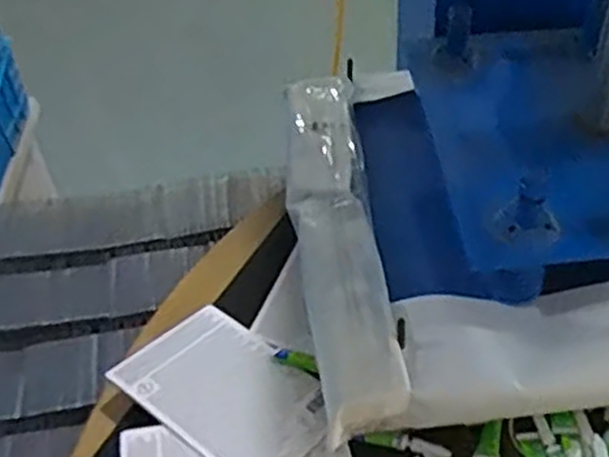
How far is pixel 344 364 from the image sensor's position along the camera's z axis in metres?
0.575

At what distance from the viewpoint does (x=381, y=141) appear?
725 mm

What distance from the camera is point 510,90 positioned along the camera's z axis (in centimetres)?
66.7

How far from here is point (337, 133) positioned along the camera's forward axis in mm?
744

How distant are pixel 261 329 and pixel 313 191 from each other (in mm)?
131

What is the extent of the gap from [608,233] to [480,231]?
0.318ft

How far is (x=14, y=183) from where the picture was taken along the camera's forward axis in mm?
1121

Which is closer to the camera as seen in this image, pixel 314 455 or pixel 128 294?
pixel 314 455

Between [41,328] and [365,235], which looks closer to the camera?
[365,235]

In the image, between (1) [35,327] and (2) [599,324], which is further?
(1) [35,327]

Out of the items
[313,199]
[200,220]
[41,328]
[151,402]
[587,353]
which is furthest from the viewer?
[200,220]

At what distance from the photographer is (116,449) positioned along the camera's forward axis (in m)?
0.610

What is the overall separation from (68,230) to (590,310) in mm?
634

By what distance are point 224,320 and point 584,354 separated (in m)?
0.311

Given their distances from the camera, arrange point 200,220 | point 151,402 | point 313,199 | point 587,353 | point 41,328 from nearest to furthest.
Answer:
point 587,353, point 151,402, point 313,199, point 41,328, point 200,220

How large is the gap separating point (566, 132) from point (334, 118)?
0.758 feet

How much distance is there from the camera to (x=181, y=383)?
2.105ft

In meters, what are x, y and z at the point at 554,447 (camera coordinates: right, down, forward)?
(0.192, 0.168, 0.585)

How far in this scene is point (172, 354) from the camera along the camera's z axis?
666 mm

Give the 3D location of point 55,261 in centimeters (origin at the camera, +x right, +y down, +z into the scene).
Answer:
(-28.9, 3.8, 93.6)

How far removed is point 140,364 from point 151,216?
347mm

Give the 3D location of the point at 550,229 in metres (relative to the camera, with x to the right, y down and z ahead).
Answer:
(0.182, 0.001, 0.555)

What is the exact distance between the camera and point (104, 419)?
2.191 feet
